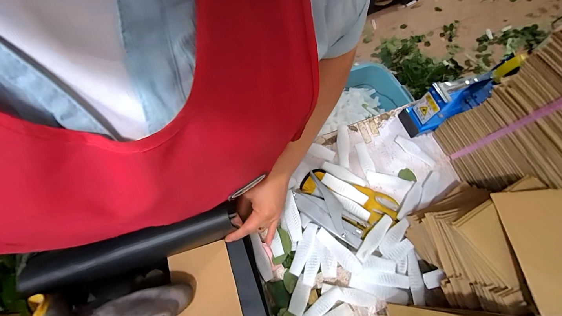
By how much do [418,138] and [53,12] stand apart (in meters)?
0.564

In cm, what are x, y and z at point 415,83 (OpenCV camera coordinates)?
(88.6, -49.3, 156.0)

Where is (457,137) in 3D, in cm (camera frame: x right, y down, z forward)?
(33.1, -3.8, 44.3)

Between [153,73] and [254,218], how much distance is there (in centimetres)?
24.0

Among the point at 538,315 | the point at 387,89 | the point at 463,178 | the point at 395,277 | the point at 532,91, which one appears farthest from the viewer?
the point at 387,89

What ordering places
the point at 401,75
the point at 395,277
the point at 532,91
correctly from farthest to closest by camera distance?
the point at 401,75 > the point at 395,277 > the point at 532,91

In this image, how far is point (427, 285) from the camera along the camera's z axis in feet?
1.169

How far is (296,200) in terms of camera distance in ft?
1.407

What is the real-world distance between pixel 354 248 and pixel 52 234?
1.218ft

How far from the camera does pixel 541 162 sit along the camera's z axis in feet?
1.069

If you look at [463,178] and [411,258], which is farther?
[463,178]

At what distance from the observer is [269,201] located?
0.334m

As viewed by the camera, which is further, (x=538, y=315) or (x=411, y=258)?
(x=411, y=258)

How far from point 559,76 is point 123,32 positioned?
0.444 meters

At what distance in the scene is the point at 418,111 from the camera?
1.543ft

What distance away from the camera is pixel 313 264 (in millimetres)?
397

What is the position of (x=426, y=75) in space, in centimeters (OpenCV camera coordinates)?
(98.6, -55.9, 161.0)

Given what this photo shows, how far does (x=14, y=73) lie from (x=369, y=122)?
1.704 ft

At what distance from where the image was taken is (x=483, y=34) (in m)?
1.951

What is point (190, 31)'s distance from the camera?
0.462 feet

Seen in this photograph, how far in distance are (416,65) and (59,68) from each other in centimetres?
207.6

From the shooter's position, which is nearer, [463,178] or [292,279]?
[292,279]

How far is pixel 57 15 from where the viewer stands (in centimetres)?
11.4
